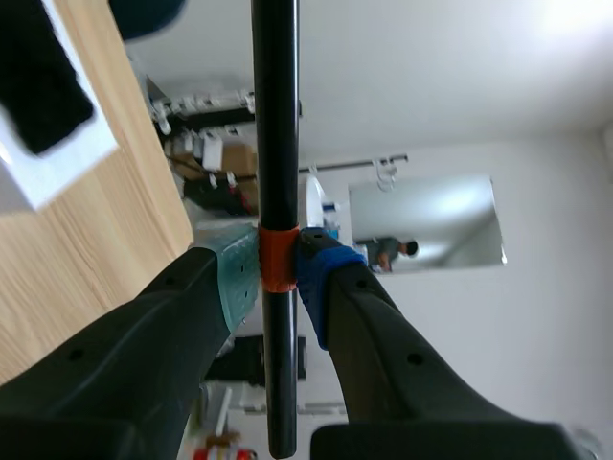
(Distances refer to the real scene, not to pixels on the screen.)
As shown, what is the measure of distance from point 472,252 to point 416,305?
0.56 m

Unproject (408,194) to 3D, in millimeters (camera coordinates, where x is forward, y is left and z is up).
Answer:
(2762, -707, 249)

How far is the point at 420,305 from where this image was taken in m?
2.58

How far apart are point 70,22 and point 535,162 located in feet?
9.46

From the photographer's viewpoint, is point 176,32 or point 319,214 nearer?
point 176,32

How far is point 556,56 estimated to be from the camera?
1766 millimetres

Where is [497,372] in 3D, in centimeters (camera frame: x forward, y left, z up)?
(242.9, -121.2, -94.6)

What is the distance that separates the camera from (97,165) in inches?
16.25

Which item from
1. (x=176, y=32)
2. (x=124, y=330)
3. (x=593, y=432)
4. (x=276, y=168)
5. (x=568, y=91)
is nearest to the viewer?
(x=124, y=330)

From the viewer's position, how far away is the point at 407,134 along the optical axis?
8.012ft

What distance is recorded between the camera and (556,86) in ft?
6.62

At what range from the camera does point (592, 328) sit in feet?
7.83

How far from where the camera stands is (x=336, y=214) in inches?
105.80

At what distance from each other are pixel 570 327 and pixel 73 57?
9.613 ft

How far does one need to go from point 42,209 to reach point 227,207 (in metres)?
2.23

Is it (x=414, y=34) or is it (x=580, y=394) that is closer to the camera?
(x=414, y=34)

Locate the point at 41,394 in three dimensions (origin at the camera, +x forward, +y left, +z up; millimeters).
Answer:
(53, 39, -24)

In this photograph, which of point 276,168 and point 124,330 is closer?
point 124,330

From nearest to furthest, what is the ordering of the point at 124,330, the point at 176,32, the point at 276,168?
the point at 124,330 < the point at 276,168 < the point at 176,32

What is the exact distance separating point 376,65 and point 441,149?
1180 millimetres

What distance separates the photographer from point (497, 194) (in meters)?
2.61

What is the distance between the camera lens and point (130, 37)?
496 millimetres

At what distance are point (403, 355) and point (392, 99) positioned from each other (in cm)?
212.8
